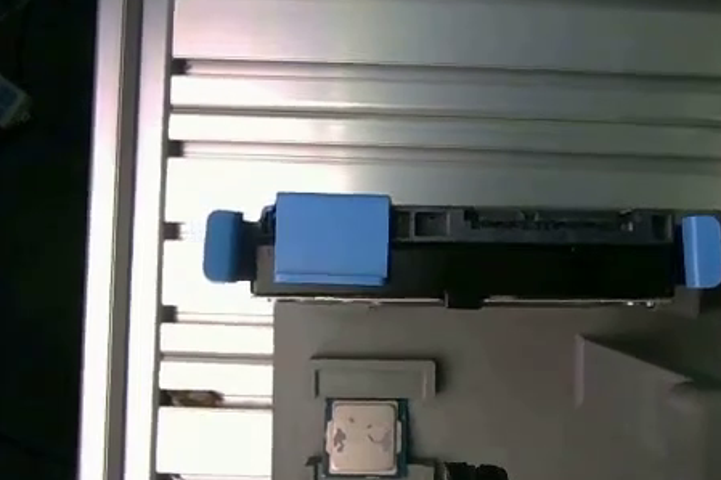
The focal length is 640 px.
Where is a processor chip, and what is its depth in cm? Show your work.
Location: (363, 431)
Edge pixels: (362, 400), (362, 475)
Size in pixels = 475 - 400 = 75 px
Actual size ≈ 3.3 cm
Distance from the camera = focal length · actual size / size in pixels = 640 · 3.3 / 75 = 28.2 cm
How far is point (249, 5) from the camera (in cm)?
30.7
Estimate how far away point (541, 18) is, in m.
0.309
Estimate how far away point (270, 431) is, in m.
0.302
